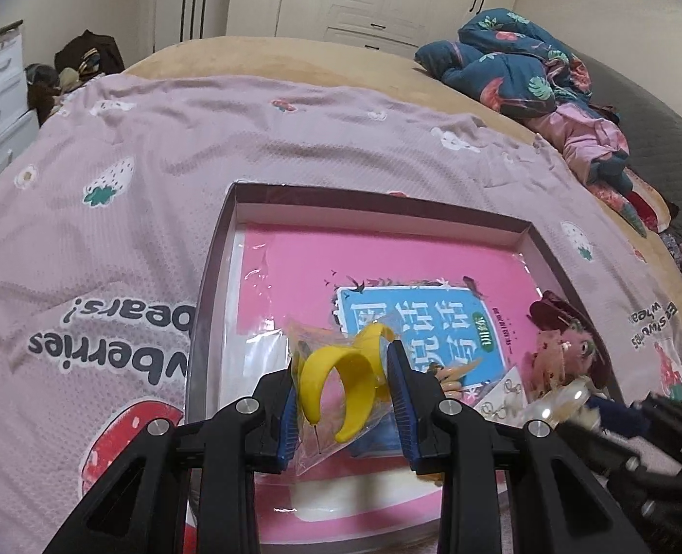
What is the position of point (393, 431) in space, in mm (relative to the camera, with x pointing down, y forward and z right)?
(76, 132, 25)

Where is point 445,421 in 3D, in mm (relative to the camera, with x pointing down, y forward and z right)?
(39, 71, 28)

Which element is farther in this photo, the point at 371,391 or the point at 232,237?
the point at 232,237

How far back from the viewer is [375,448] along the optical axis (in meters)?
0.13

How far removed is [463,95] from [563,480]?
1.20m

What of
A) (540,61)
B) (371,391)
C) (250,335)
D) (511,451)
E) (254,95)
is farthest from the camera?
(540,61)

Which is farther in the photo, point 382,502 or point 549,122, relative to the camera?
point 549,122

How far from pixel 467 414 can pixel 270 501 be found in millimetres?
110

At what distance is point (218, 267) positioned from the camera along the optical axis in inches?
6.84

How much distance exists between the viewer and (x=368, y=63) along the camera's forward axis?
89.2 centimetres

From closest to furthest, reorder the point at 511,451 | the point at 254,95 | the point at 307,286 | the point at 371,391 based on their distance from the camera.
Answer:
the point at 511,451, the point at 371,391, the point at 307,286, the point at 254,95

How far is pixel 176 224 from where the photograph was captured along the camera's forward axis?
0.661ft

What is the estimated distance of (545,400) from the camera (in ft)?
0.39

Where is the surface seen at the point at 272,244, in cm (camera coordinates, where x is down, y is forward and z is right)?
(-2.5, 22.4, -5.2)

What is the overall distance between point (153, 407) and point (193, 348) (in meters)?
0.05

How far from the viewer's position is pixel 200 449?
0.06m

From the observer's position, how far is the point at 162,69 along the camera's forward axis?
0.53m

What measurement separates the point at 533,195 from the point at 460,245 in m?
0.24

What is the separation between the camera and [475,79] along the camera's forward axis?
0.87m

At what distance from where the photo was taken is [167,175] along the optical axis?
23.3 cm

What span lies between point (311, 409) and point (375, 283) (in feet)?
0.47

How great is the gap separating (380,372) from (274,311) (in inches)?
3.76

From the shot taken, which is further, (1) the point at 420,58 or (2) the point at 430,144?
(1) the point at 420,58
